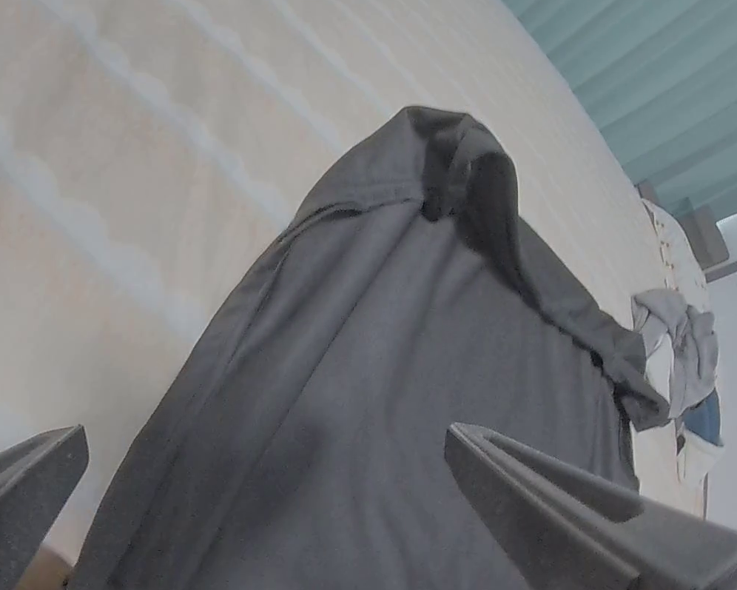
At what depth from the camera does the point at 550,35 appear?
1.277 metres

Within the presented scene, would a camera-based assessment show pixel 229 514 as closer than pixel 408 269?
Yes

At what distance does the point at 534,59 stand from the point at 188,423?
1.097 metres

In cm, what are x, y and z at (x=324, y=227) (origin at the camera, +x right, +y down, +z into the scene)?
(-2.3, -3.5, 20.1)

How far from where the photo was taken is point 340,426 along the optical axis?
174 millimetres

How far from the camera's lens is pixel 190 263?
14.8cm

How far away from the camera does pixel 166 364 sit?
132 mm

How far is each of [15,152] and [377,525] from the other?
0.755 ft

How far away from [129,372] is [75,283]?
0.129ft

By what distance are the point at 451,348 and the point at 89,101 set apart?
0.243 metres

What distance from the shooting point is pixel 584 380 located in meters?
0.398

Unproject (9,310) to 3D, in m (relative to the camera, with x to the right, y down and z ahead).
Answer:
(-0.121, 0.009, 0.095)

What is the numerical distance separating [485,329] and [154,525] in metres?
0.237

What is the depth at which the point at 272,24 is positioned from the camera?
0.227 meters

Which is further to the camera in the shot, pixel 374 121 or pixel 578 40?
pixel 578 40

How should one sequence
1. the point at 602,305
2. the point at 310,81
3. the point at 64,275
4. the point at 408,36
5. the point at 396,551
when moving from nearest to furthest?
the point at 64,275 → the point at 396,551 → the point at 310,81 → the point at 408,36 → the point at 602,305

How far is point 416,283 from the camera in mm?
239

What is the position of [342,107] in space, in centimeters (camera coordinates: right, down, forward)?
(-1.4, -13.0, 25.0)

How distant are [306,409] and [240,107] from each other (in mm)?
162

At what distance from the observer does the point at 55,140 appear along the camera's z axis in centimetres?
11.5

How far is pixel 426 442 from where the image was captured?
21.0 cm

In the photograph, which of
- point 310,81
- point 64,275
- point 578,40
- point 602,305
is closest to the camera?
point 64,275

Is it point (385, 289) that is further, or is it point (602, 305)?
point (602, 305)
